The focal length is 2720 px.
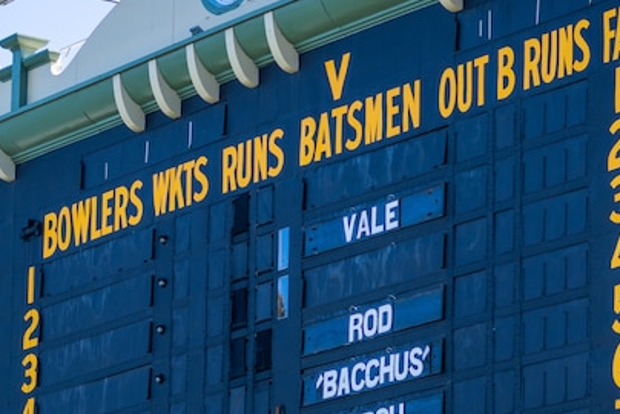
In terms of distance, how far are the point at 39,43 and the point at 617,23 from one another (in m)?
12.6

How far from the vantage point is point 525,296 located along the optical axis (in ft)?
94.6

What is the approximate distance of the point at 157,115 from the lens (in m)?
35.6

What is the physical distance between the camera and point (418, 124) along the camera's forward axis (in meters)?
30.9

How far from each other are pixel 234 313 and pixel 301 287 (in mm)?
1401

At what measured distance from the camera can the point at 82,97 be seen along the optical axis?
36517mm

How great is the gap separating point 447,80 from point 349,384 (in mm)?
3612

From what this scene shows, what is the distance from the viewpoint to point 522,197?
29189 millimetres

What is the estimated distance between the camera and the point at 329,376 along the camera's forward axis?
31.2 metres

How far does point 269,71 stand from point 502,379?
656 centimetres

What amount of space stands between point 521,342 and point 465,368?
0.88 meters

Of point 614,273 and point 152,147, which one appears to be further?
point 152,147

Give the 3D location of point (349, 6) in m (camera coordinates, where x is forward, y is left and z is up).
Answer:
(32.38, -0.46, 2.37)

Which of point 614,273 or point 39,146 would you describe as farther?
point 39,146

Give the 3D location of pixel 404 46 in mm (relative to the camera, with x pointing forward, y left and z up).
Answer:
(31675, -1093, 1858)

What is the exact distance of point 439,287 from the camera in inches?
1179

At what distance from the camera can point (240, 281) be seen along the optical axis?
33.0 metres

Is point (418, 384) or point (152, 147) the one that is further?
point (152, 147)

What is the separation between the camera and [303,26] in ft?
108

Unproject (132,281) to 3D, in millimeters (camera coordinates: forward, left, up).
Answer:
(34722, 2262, -949)

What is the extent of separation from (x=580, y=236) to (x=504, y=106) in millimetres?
2112
